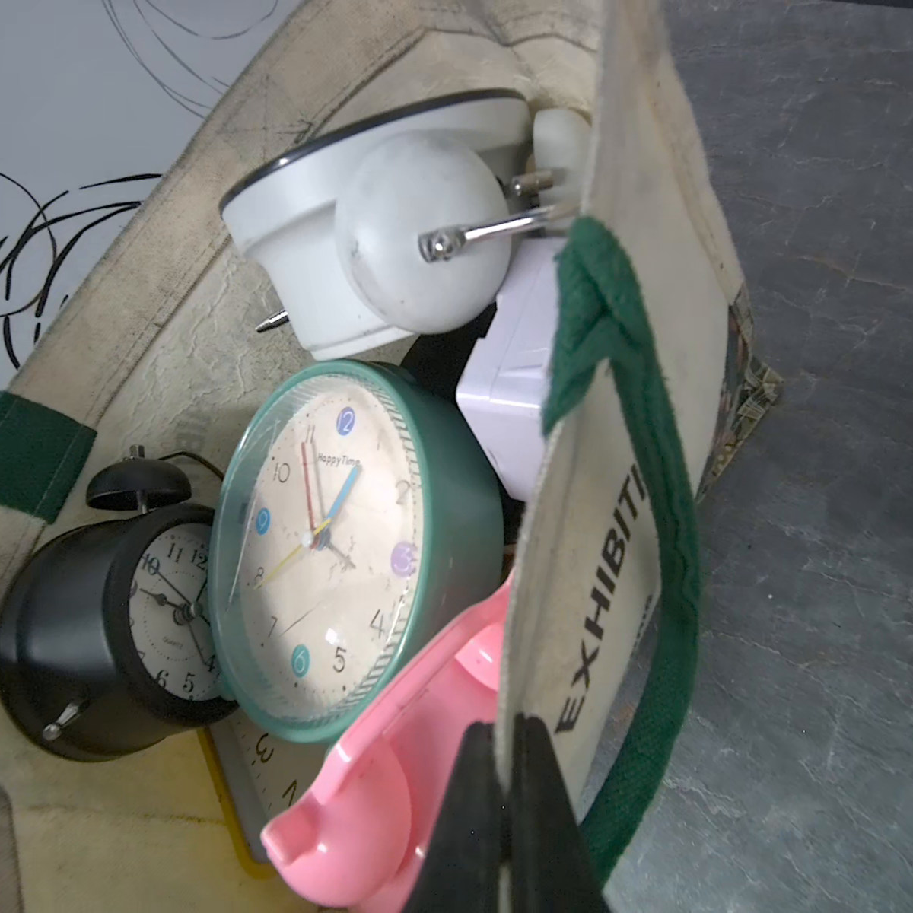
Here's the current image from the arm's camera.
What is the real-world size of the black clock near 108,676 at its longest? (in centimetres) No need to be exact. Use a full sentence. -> The longest side of the black clock near 108,676 is approximately 10 cm.
